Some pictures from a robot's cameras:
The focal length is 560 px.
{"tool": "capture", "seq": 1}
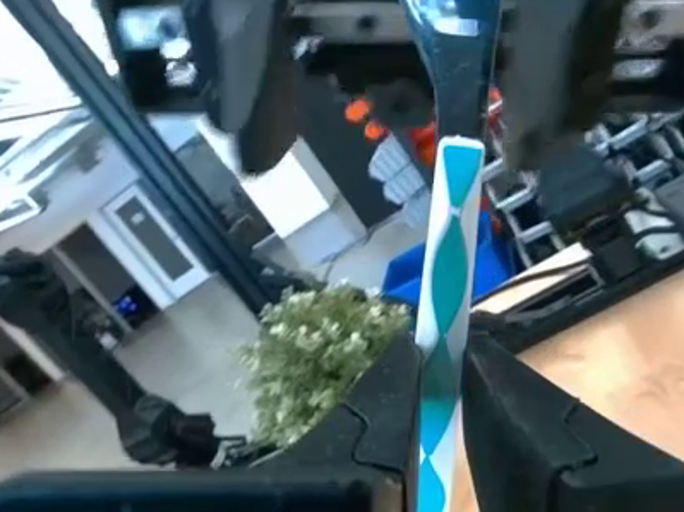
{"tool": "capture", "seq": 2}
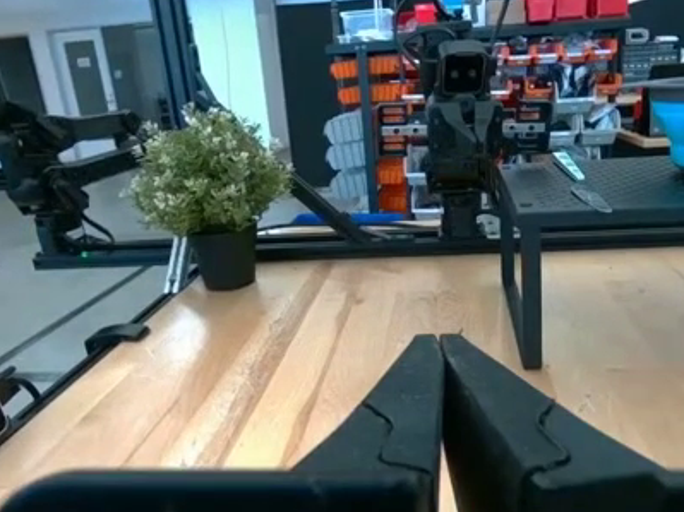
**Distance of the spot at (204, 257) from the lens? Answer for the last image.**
0.682 m

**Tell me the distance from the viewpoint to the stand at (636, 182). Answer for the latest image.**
0.467 m

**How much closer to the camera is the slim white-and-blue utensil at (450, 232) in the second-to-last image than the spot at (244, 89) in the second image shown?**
5.037 m

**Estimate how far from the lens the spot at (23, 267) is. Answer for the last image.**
3.871 m

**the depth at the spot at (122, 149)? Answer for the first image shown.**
0.599 m

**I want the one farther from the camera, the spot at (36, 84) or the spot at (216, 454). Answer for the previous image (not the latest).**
The spot at (36, 84)

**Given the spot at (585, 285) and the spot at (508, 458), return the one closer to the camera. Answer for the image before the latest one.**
The spot at (508, 458)

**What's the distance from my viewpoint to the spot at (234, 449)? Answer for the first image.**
0.789 m

